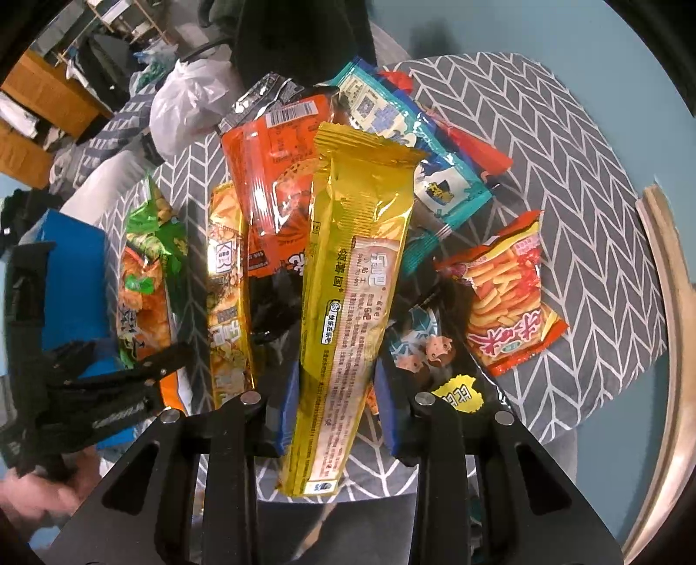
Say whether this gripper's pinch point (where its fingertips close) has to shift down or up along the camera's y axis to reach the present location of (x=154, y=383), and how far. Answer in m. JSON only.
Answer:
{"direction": "down", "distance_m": 0.023}

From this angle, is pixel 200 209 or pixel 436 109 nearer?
pixel 436 109

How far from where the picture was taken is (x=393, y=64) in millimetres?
222

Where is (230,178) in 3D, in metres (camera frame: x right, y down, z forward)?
(-0.107, -0.103, 0.239)

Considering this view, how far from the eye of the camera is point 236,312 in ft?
0.57

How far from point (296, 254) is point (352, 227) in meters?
0.05

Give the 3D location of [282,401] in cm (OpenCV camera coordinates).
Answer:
(-1.7, 3.7, 7.6)

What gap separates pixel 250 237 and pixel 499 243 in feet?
0.46

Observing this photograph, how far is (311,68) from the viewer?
0.36m

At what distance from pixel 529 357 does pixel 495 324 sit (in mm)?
47

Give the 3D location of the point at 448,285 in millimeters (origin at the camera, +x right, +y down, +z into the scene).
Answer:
(61, 2, 139)

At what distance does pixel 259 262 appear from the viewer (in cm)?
14.3

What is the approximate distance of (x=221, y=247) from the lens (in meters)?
0.19

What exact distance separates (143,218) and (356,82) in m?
0.22

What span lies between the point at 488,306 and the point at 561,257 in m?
0.10

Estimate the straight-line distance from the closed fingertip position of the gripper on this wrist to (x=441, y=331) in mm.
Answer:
58

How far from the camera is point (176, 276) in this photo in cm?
18.3

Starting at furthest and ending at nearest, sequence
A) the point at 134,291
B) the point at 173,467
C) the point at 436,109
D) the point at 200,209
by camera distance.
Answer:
the point at 200,209, the point at 436,109, the point at 134,291, the point at 173,467

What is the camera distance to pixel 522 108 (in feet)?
0.59

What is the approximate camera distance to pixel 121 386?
4.22 inches

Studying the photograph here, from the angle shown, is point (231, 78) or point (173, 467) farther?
point (231, 78)

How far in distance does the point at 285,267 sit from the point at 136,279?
115 millimetres

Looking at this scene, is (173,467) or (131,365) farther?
(131,365)

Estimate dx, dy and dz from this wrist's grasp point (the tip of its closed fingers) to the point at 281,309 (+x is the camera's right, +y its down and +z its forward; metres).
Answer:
(-0.033, -0.021, 0.022)

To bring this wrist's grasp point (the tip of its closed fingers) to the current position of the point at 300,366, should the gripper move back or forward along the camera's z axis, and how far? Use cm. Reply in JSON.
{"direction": "back", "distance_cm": 2.8}

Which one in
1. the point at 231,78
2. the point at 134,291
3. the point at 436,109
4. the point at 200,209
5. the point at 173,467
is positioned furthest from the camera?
the point at 231,78

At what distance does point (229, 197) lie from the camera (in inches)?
7.75
